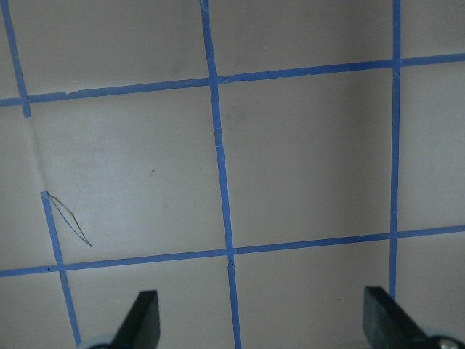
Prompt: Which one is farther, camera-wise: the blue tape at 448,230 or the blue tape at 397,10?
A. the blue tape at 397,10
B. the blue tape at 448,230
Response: B

